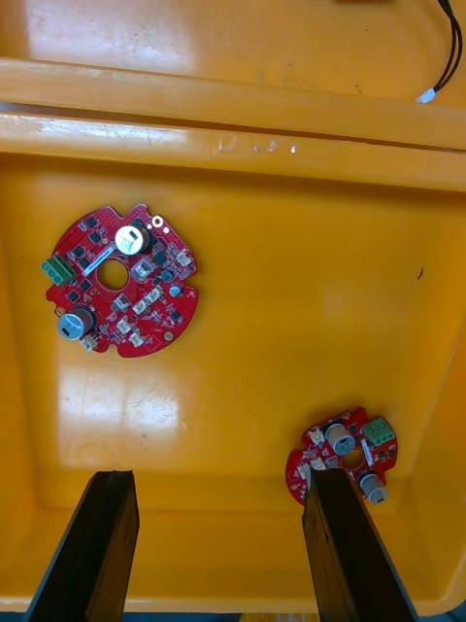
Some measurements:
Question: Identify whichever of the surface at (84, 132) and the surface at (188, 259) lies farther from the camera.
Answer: The surface at (188, 259)

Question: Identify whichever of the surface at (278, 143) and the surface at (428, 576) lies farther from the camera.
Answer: The surface at (428, 576)

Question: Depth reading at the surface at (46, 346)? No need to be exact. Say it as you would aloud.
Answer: Ten inches

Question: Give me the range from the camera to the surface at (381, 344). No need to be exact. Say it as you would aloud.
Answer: Ten inches

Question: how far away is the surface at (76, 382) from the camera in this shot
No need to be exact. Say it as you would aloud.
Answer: Ten inches

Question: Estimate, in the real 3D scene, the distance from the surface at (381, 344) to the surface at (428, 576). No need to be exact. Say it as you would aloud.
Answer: Seven inches

